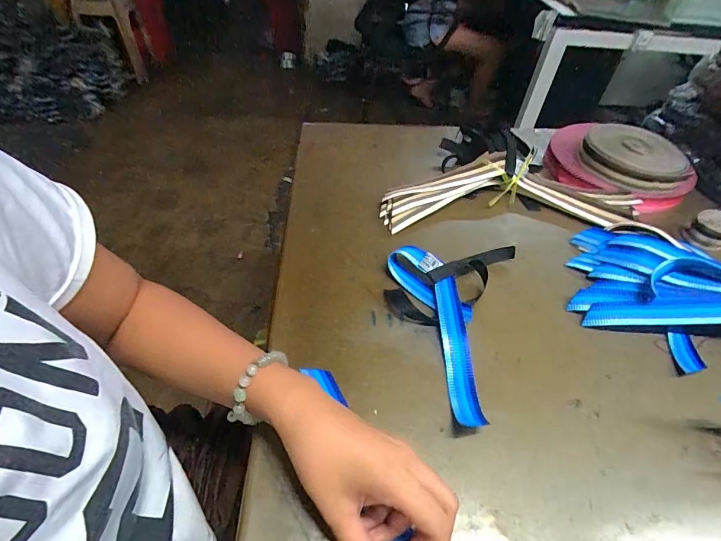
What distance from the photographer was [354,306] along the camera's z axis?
406 mm

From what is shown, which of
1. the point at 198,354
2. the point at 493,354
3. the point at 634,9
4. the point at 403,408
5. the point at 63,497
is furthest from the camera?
the point at 634,9

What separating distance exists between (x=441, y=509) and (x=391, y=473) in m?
0.038

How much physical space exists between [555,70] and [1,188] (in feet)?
5.020

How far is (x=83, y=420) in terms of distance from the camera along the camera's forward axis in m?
0.208

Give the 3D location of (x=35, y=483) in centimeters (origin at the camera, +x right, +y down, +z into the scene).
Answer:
(-15.1, 9.9, 17.6)

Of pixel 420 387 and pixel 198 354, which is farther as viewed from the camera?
pixel 420 387

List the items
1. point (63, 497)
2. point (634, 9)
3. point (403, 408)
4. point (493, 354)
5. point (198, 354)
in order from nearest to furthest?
point (63, 497), point (198, 354), point (403, 408), point (493, 354), point (634, 9)

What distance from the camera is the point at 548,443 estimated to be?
0.321 m

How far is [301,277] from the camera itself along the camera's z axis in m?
0.429

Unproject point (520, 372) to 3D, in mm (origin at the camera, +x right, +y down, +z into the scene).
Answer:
(154, 98, 367)

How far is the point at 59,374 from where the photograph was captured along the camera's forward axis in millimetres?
198

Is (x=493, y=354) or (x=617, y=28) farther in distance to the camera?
(x=617, y=28)

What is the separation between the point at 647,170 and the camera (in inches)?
20.65

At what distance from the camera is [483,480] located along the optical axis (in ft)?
0.972

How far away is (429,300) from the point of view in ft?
1.356

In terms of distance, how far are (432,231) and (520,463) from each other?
0.280 m

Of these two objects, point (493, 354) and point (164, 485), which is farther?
point (493, 354)

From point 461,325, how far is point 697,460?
0.214 m

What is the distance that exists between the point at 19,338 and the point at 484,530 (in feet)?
1.017

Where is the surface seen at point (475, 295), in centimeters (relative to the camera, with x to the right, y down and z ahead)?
(12.7, 2.8, 41.9)

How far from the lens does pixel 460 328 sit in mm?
381

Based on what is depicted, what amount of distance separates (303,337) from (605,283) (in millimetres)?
337
